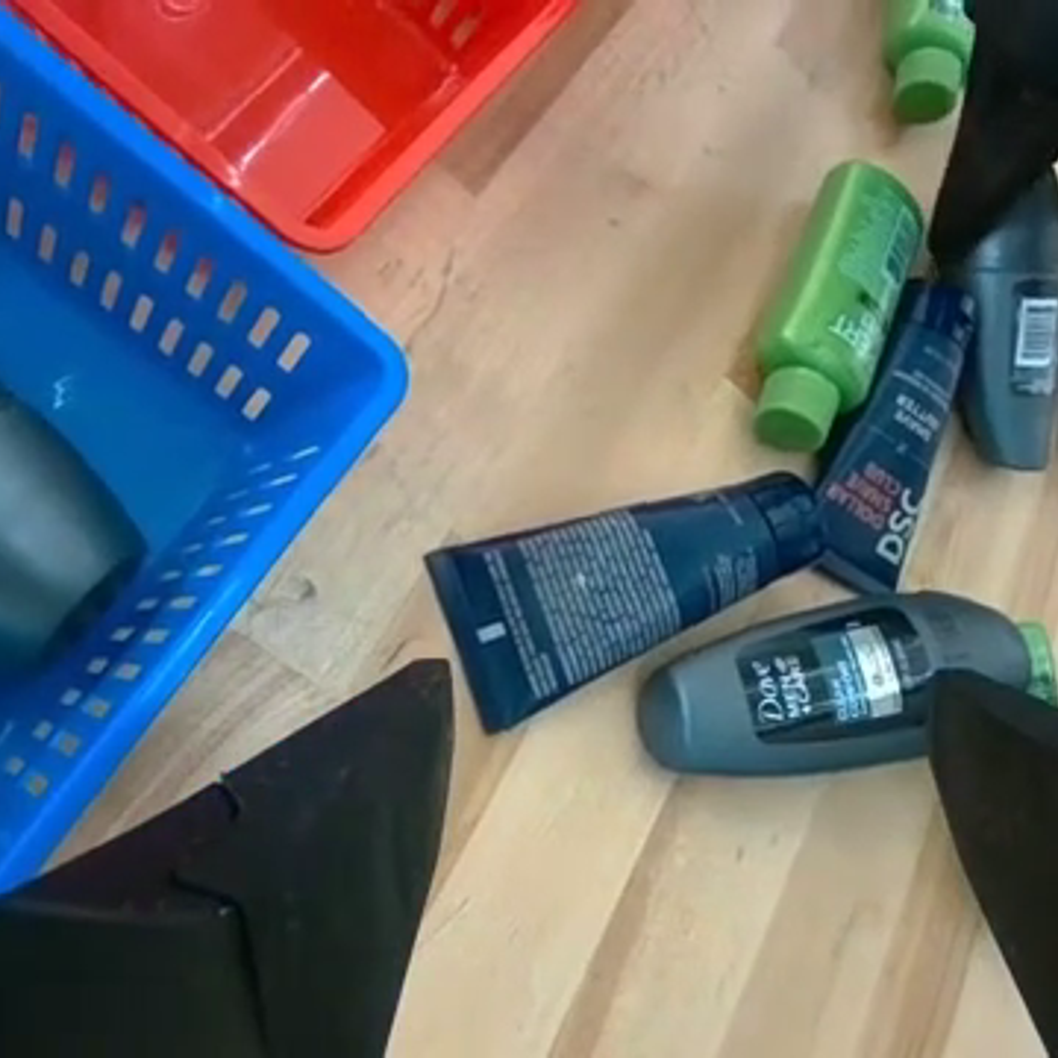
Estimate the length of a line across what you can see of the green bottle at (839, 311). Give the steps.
Actual size ≈ 3.5 cm
Endpoints: (780, 291), (886, 328)
Size in pixels = sqrt((886 - 780)^2 + (328 - 291)^2) = 112 px
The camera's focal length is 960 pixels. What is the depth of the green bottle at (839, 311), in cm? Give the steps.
Depth = focal length * actual size / size in pixels = 960 * 3.5 / 112 = 30.0 cm
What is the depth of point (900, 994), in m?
0.281
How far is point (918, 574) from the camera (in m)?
0.318
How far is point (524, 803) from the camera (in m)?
0.231
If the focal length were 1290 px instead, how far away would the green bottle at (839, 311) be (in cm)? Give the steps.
Depth = focal length * actual size / size in pixels = 1290 * 3.5 / 112 = 40.3 cm
